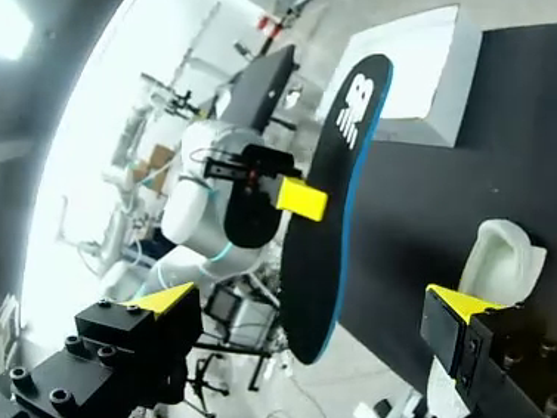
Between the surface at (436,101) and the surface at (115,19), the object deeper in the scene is the surface at (115,19).
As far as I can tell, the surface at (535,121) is 1.2 feet from the camera.
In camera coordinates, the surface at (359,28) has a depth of 8.2 feet.
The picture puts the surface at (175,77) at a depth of 11.4 feet.
